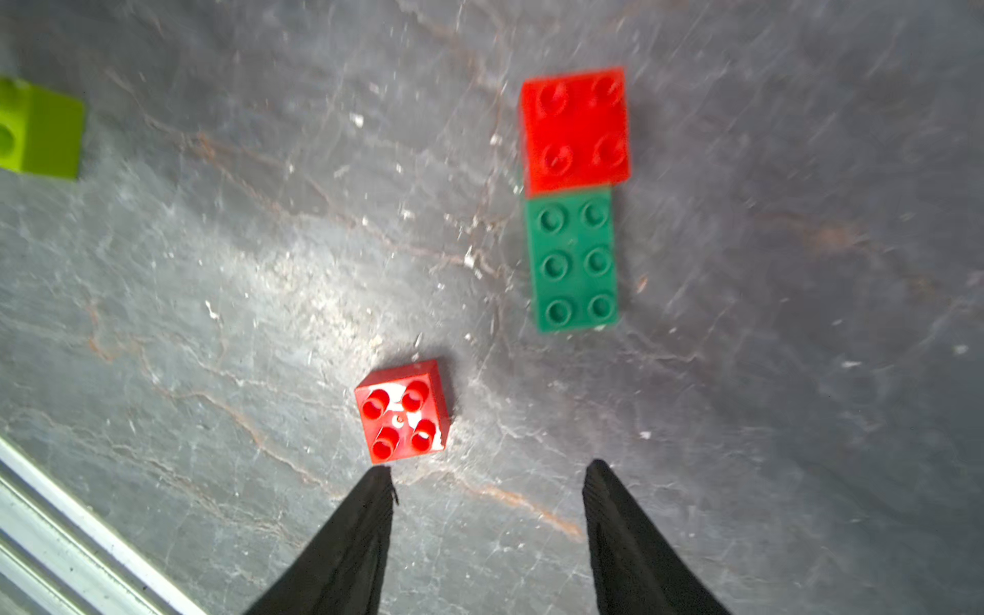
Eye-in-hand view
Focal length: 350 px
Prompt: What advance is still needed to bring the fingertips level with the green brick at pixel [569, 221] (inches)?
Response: 2.5

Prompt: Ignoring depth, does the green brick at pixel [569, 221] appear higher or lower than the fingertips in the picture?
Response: higher

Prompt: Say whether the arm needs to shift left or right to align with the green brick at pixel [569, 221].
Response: right

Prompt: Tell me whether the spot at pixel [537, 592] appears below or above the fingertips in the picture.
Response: below

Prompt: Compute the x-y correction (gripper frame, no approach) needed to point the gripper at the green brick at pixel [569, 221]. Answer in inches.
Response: 1.2 to the right, 2.2 up

